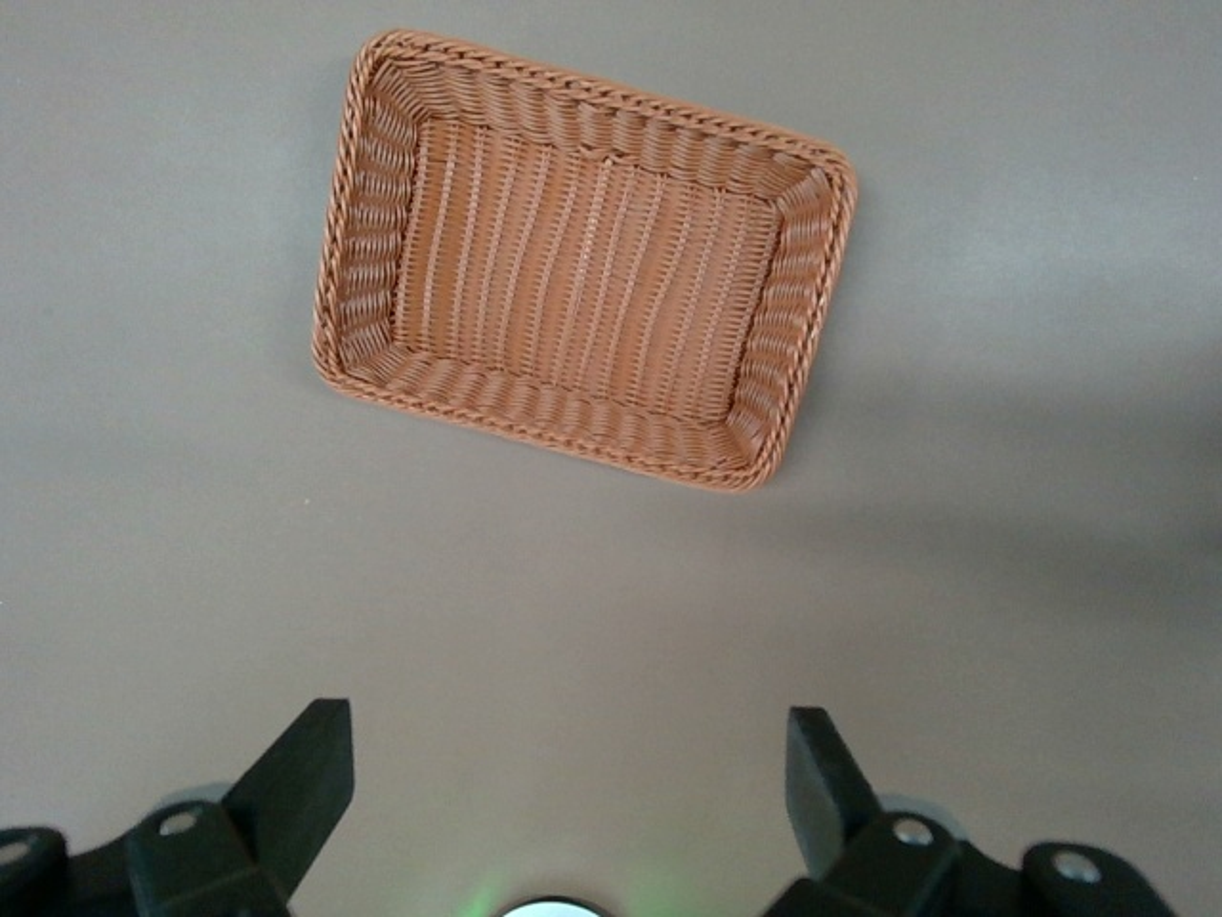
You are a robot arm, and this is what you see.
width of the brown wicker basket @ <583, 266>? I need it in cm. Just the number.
34
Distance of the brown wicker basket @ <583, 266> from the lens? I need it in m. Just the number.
0.56
